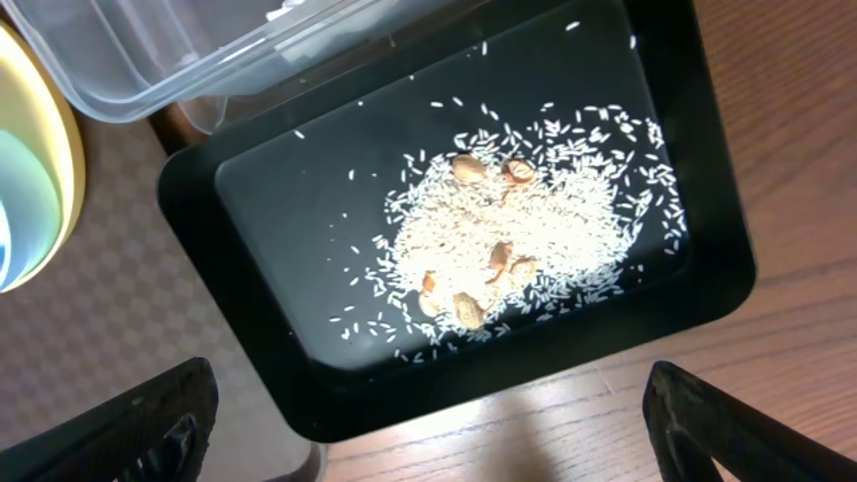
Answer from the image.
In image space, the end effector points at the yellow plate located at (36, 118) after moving up.
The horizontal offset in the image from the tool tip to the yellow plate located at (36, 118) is 0.22 meters to the left.
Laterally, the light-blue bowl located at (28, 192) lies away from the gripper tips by 0.22 meters to the left.
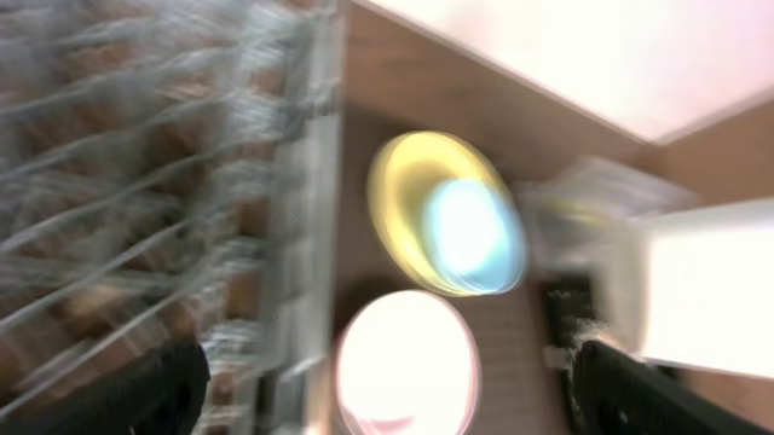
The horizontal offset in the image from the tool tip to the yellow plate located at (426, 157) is 0.04 meters to the right.
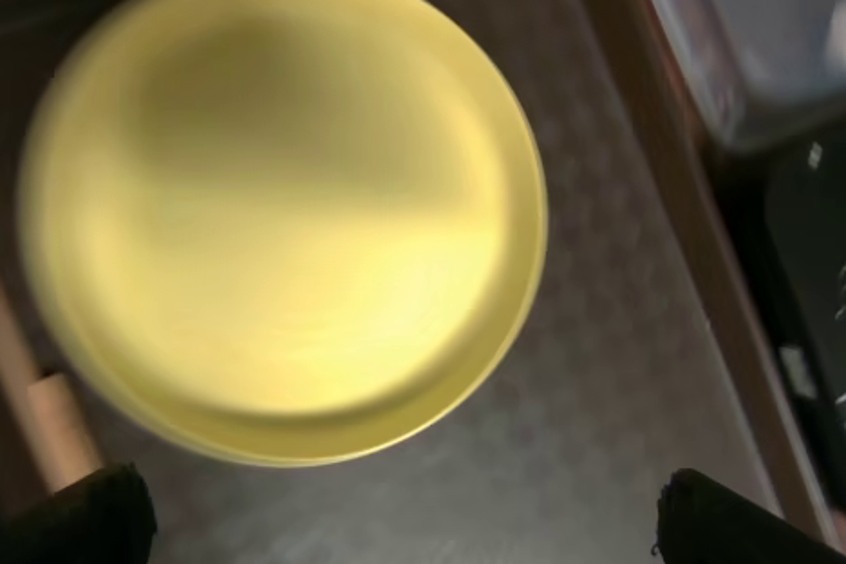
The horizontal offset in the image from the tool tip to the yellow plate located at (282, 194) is 0.05 meters to the left.
